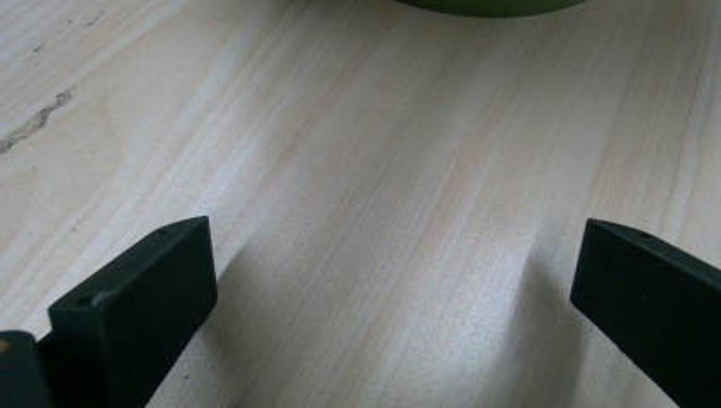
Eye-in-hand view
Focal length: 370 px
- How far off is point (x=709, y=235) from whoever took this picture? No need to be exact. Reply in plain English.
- The depth is 11 cm.
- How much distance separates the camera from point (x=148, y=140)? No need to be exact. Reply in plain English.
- It's roughly 11 cm from the lens.
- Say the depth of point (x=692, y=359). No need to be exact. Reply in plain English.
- It's roughly 6 cm from the lens.
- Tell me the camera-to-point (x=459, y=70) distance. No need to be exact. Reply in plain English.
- Close to 13 cm.
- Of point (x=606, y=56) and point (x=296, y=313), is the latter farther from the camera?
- no
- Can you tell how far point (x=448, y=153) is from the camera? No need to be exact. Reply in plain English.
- Roughly 12 cm from the viewpoint.
